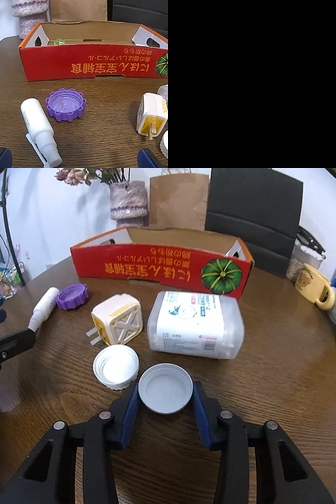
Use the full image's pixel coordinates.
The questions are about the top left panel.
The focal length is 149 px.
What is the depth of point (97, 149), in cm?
16.7
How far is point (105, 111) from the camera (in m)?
0.212
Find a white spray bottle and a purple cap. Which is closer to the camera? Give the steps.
White spray bottle: at (40, 129), depth ≈ 15.9 cm
Purple cap: at (65, 105), depth ≈ 20.0 cm
Comparison: 15.9 < 20.0
Closer: white spray bottle
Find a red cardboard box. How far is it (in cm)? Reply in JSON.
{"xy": [99, 66], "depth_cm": 25.8}
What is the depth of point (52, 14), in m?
0.468
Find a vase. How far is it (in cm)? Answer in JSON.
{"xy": [28, 4], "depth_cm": 37.7}
